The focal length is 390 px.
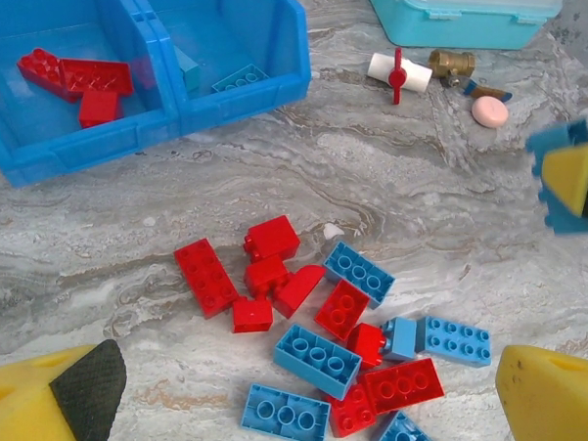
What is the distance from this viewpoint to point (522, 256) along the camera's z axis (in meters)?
0.426

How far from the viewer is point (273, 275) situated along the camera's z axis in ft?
1.083

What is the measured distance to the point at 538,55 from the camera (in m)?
0.636

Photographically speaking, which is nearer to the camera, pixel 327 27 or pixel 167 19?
pixel 167 19

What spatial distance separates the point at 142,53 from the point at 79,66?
0.104 meters

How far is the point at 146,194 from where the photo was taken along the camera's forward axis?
0.380 m

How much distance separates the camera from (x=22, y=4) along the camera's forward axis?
1.375 ft

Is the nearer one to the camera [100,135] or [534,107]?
[100,135]

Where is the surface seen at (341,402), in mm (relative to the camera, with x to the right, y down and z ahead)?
(38, 143, 298)

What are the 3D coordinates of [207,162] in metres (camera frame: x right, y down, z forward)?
(-0.092, -0.062, 0.412)

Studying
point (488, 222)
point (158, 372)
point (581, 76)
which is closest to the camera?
point (158, 372)

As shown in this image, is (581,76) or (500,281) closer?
(500,281)

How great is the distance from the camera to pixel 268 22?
440mm

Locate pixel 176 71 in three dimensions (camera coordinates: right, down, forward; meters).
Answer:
(-0.105, -0.134, 0.346)

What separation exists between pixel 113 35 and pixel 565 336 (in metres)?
0.580

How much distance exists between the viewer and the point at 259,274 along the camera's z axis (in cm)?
32.9

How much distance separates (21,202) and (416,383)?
1.271 feet

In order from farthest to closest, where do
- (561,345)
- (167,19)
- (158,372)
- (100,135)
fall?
(167,19) > (561,345) > (100,135) > (158,372)

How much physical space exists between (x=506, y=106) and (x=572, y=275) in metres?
0.264

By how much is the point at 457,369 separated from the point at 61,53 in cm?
54.0

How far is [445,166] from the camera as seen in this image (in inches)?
18.56

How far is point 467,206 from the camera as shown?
1.465ft

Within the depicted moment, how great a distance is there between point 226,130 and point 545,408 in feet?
1.343
